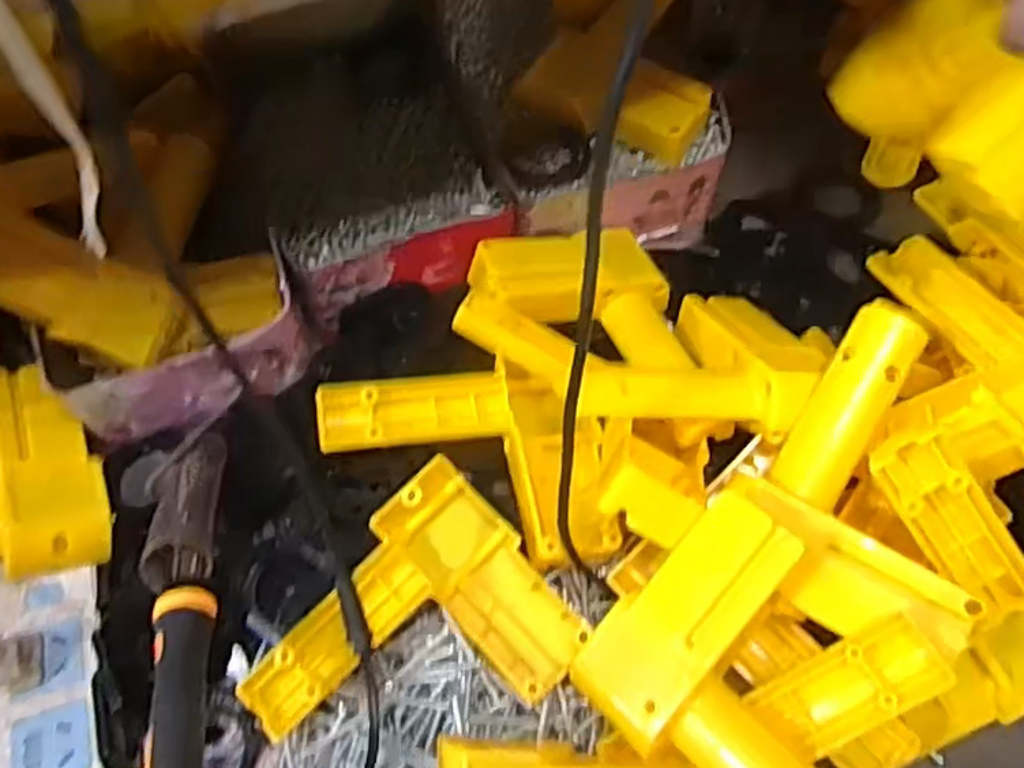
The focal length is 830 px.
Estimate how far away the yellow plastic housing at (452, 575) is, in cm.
39.1
